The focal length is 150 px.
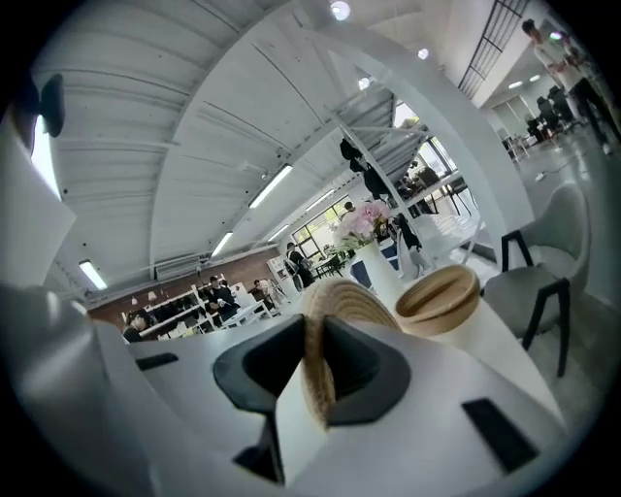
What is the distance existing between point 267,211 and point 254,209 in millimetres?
592

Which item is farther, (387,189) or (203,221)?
(203,221)

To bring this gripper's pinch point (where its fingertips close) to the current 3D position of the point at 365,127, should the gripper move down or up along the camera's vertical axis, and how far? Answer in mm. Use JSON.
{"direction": "up", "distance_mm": 859}

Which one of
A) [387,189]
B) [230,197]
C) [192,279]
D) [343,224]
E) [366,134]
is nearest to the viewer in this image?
[343,224]

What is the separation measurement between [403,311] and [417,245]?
75.1 centimetres

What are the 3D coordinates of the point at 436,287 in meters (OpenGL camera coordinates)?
(0.302, -0.107, -0.297)

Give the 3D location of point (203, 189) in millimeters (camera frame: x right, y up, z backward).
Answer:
(-1901, 939, -2044)

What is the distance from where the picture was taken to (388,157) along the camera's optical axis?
1.080m

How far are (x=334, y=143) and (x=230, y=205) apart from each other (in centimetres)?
267.8

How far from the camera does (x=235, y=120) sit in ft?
4.372

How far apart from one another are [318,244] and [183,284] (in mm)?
4378

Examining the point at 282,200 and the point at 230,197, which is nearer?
the point at 230,197

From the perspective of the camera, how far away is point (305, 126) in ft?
6.624

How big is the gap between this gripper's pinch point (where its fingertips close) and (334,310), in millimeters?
24

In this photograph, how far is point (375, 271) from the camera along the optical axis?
1.421ft

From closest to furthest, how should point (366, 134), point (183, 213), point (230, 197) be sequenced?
point (366, 134) → point (183, 213) → point (230, 197)

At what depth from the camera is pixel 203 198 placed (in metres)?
2.220

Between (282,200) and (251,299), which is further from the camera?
(282,200)

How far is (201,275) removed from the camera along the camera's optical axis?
3840 mm

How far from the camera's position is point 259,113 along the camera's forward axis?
1.407 metres

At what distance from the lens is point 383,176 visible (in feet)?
2.765

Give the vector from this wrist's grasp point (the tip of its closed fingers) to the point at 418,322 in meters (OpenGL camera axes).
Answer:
(0.236, -0.119, -0.155)

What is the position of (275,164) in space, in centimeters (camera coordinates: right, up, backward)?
(-77.7, 155.8, -257.3)

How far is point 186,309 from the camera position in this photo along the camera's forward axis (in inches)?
118.13

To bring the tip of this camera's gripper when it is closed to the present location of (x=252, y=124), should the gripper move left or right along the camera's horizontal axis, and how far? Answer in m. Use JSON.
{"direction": "left", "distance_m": 0.820}

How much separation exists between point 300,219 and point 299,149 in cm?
268.1

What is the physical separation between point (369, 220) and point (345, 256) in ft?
16.101
